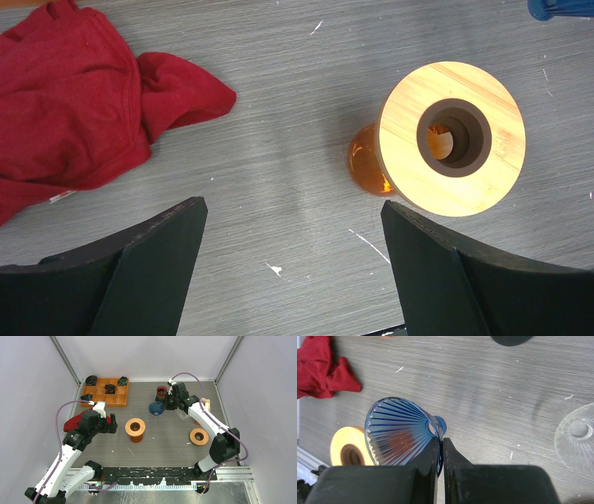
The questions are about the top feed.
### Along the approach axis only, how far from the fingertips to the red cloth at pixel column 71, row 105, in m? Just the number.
0.148

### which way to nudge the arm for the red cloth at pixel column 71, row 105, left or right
left

